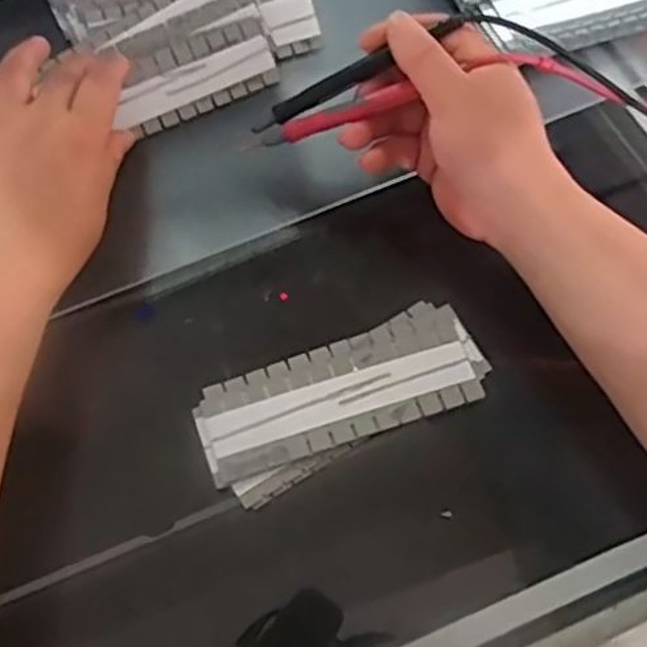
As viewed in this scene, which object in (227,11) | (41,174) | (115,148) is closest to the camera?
(41,174)

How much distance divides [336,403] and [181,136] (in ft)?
0.582

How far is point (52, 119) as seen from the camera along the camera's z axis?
1.076 feet

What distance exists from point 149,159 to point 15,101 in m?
0.087

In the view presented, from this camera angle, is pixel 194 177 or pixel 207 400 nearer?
pixel 207 400

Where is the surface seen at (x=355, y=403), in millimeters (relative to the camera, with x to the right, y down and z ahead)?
(14, 36, 342)

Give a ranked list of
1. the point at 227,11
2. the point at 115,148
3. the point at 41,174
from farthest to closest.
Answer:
the point at 227,11 > the point at 115,148 > the point at 41,174

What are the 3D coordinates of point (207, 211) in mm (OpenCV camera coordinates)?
(-63, -61, 398)

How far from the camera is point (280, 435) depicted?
335mm

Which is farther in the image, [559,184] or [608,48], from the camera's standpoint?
[608,48]

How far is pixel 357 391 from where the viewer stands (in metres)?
0.344

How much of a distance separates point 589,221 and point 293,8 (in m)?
0.217

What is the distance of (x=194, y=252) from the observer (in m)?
0.387

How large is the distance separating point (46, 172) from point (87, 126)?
3.2cm

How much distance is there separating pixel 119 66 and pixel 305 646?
1.673ft

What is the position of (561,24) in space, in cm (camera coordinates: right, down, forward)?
(13.7, -17.4, 44.8)

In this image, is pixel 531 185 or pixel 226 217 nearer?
pixel 531 185

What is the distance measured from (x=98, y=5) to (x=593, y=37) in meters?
0.287

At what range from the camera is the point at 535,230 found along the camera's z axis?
339mm

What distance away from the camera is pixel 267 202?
0.400 metres

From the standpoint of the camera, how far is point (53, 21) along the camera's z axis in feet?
1.424

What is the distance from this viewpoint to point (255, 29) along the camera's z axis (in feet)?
1.386

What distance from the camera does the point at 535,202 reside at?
33.4 centimetres
